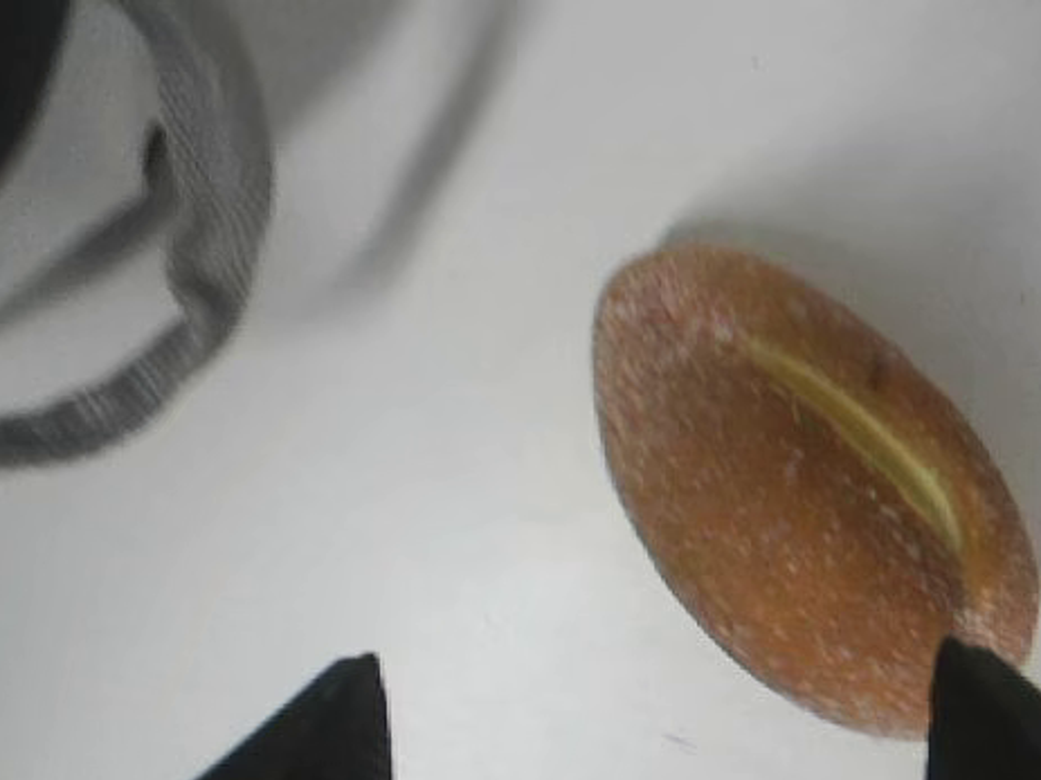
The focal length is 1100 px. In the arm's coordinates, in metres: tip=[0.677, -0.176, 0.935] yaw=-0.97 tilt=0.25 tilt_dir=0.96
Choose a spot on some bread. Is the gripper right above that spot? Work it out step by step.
Bread: pixel (817, 484)
Going straight down, the gripper lands at: (688, 550)
Gap right in the image ≈ 0.023 m
Gap up in the image ≈ 0.014 m
Image right, in the arm's axes = (cos(yaw), sin(yaw)) = (cos(-0.97), sin(-0.97)) = (0.565, -0.825)
Image up, in the arm's axes = (-sin(yaw), cos(yaw)) = (0.825, 0.565)
Move = gap right × image right + gap up × image up = 0.023 × (0.565, -0.825) + 0.014 × (0.825, 0.565) = (0.025, -0.011) m
New position = tip + move = (0.677, -0.176) + (0.025, -0.011) = (0.702, -0.187) m
Distance to move = √(0.025² + (-0.011)²) = 0.027 m
Lined up (within 0.02 m)? 0.027 ≥ 0.02, so no
